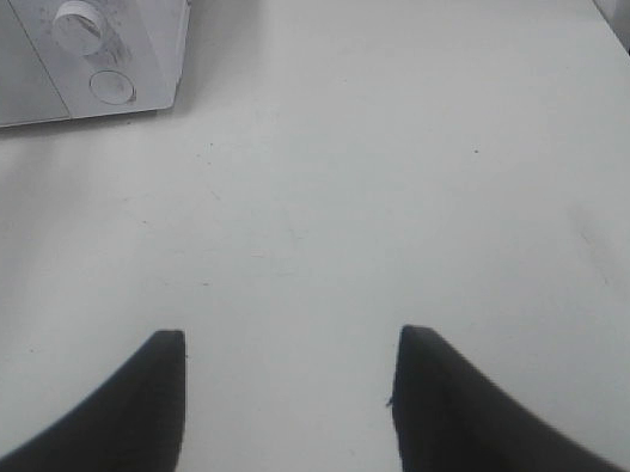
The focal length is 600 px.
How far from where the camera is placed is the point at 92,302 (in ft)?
1.382

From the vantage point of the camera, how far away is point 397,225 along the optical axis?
0.440 metres

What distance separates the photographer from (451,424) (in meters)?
0.091

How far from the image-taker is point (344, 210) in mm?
453

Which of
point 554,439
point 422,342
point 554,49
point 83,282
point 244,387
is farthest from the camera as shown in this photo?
point 554,49

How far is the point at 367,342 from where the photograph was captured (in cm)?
38.5

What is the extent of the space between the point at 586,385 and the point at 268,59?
1.293 ft

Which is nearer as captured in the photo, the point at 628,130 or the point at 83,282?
the point at 83,282

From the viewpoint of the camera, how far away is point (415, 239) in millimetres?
431

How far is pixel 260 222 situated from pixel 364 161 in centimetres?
10.0

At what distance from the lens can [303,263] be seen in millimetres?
426

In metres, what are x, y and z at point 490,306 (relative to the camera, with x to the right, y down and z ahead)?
(0.113, 0.045, 0.394)

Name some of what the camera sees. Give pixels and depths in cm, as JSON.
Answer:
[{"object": "table", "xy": [385, 132], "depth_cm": 50.1}]

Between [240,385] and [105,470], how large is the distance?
1.021 ft

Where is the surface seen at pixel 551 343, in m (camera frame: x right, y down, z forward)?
(0.144, 0.065, 0.375)

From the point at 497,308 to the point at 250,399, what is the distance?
16.7 cm

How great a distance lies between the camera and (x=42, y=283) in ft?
1.427

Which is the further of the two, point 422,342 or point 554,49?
point 554,49
